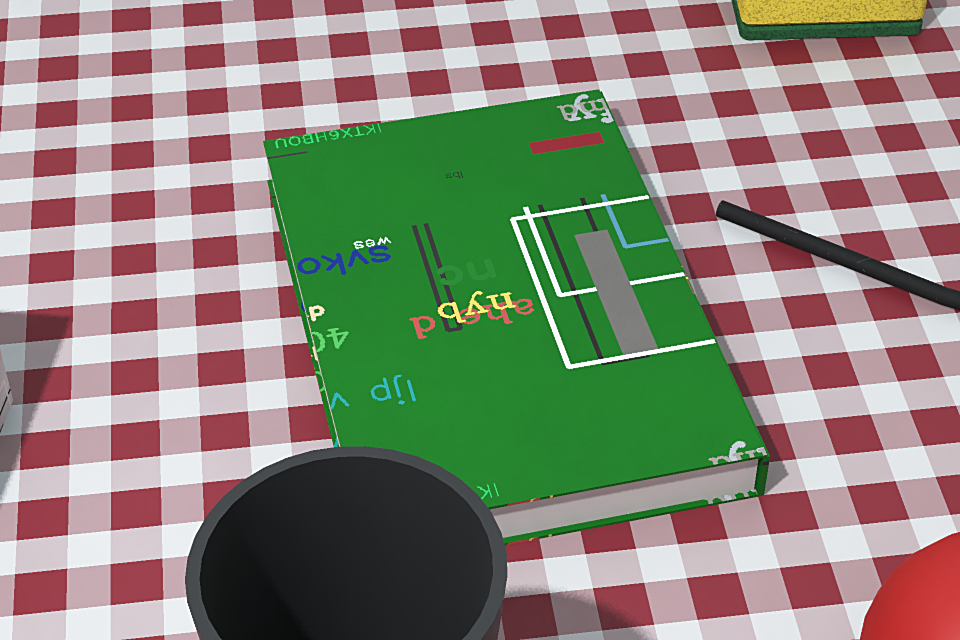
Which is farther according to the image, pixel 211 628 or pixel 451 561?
pixel 451 561

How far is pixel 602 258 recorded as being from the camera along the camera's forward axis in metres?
0.604

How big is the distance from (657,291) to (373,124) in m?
0.121

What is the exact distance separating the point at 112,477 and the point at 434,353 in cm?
10.1

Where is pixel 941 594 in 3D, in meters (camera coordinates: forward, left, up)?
(0.459, -0.109, -0.065)

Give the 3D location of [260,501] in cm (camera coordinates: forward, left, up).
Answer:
(42.1, 4.8, -3.9)

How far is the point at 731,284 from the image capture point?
622 millimetres

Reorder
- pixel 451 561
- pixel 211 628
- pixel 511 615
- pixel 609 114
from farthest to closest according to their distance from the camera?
pixel 609 114
pixel 511 615
pixel 451 561
pixel 211 628

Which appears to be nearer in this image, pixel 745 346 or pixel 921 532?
pixel 921 532

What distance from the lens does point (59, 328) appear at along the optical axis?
0.609 m

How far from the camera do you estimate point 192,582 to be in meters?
0.399

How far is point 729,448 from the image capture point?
54.8 centimetres

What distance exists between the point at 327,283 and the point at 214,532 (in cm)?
19.6

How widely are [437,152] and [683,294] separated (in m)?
0.102

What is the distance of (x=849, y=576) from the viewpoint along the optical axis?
53.9 cm

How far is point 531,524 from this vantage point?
1.793 feet

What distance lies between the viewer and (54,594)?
0.535m
